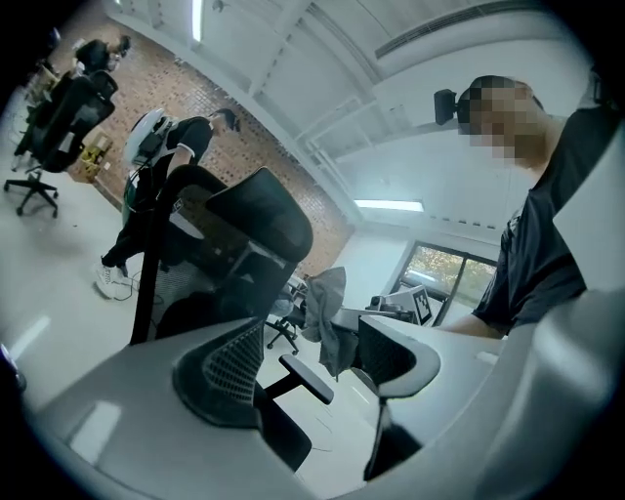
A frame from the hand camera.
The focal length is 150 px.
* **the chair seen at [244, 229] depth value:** 38 cm.
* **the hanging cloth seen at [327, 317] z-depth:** 16 cm.
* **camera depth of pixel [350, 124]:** 166 cm.
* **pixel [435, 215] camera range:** 214 cm.
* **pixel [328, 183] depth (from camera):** 285 cm.
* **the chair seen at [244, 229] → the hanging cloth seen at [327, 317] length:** 33 cm.
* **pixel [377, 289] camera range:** 244 cm.
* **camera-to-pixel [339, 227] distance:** 338 cm.
